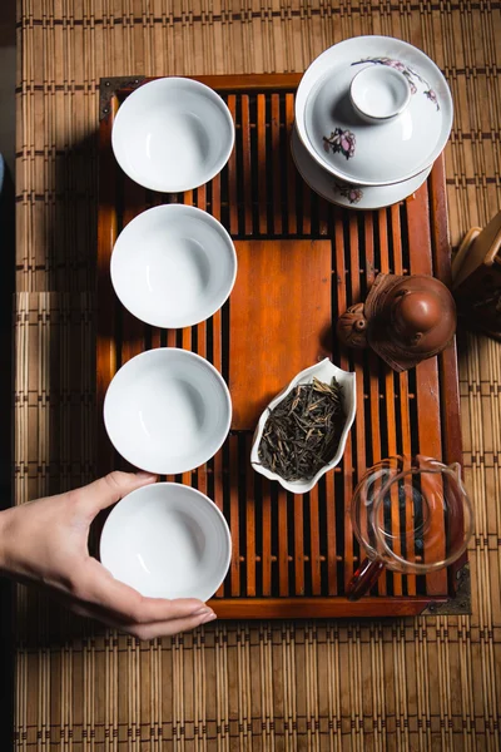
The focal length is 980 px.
1. What's the range from the camera to the glass pitcher (m)?
0.72 m
2. how long the wooden tea tray is (m)?
0.42 m
3. The wooden tea tray near <284, 342> and the glass pitcher near <408, 519>: distance (m)?
0.16 m
